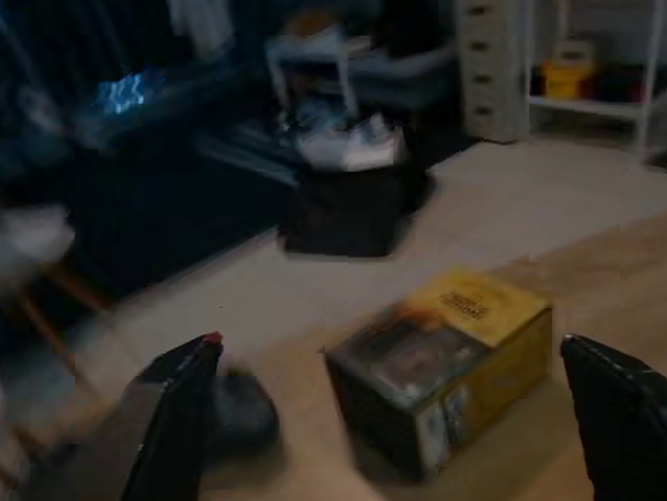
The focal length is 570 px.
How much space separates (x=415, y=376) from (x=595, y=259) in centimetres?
32.5

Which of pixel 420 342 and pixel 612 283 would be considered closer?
pixel 420 342

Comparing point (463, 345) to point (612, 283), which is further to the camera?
point (612, 283)

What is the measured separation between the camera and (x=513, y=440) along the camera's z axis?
1.350ft

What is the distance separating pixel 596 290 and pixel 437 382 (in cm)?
27.0

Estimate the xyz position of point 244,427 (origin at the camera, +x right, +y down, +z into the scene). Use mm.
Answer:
(-68, 137, 431)

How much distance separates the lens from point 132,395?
8.3cm

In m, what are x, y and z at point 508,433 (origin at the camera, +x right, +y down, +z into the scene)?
(0.133, 0.139, 0.419)

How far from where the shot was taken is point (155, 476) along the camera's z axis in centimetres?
7.4

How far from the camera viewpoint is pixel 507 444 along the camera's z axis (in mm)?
410

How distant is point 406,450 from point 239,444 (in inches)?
5.27

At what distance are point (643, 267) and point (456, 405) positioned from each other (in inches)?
12.37

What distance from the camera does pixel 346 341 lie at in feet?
1.406

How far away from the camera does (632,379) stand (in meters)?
0.085

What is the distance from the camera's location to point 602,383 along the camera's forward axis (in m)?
0.092

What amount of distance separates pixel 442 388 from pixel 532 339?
0.099m

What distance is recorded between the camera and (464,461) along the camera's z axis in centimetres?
40.3

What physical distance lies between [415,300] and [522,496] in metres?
0.171

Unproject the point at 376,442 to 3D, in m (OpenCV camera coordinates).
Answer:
(0.033, 0.144, 0.417)

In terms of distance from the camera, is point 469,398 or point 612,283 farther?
point 612,283

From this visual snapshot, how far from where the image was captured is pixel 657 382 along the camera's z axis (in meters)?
0.083
